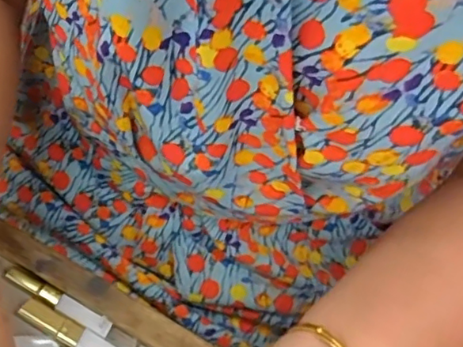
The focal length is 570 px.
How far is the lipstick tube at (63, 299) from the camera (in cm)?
34.9
